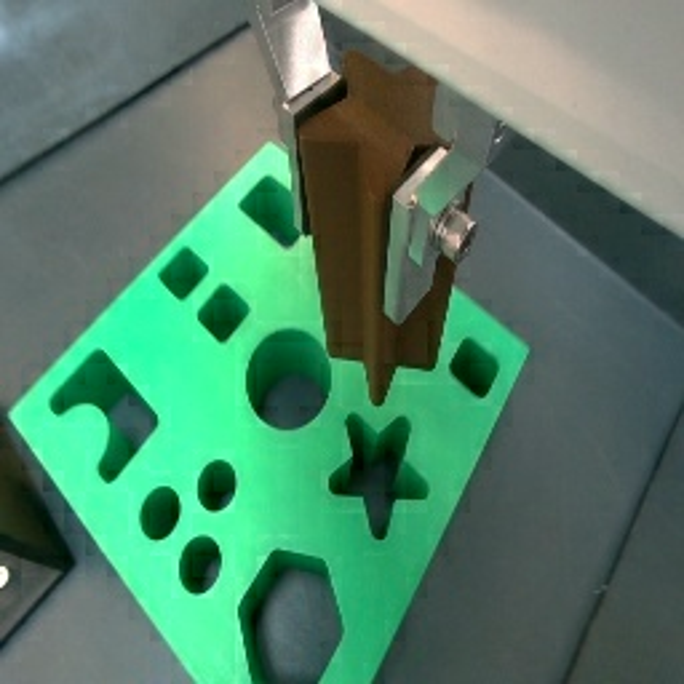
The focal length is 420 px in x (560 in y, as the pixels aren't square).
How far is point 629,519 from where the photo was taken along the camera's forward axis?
27.9 cm

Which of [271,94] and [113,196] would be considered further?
[271,94]

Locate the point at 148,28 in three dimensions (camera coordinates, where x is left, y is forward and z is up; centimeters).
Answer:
(19.0, 42.2, 24.1)

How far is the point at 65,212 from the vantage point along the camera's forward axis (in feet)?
1.206

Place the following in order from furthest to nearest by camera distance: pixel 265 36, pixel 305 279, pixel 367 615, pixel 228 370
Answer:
pixel 305 279 > pixel 228 370 > pixel 367 615 > pixel 265 36

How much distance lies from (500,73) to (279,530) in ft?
0.648

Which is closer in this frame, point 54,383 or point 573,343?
point 54,383

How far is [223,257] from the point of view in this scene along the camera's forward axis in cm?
29.2

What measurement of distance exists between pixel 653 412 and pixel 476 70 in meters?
0.329

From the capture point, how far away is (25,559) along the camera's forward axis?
0.732 feet

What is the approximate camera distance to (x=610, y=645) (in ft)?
0.780

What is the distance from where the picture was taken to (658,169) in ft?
0.199

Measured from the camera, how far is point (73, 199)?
37.4 centimetres

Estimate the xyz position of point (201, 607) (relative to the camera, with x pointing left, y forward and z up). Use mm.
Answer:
(66, 208, -100)

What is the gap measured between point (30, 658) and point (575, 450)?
362 mm

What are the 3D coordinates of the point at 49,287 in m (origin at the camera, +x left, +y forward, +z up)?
(0.232, 0.337, 0.033)

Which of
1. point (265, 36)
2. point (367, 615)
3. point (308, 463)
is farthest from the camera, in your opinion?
point (308, 463)

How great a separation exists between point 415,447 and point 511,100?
19.1cm

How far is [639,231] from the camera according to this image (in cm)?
32.6

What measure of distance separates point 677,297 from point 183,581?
38.9 cm

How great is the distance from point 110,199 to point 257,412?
0.705 feet

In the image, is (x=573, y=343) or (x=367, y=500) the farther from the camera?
(x=573, y=343)

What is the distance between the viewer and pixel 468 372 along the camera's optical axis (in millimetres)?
292
